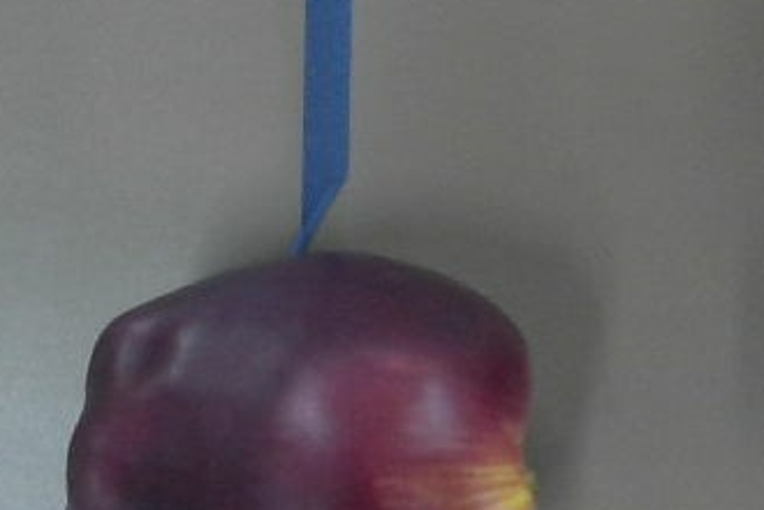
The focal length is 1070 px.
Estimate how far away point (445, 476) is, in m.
0.178
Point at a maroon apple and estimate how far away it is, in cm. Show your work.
Position in the image: (302, 483)
Edge pixels: (68, 474), (529, 474)
Span in the image = 529 - 68 = 461 px
True span: about 8.4 cm
Depth = focal length * true span / span in the image = 1070 * 8.4 / 461 = 19.5 cm
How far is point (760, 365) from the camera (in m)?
0.224
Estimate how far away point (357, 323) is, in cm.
18.4
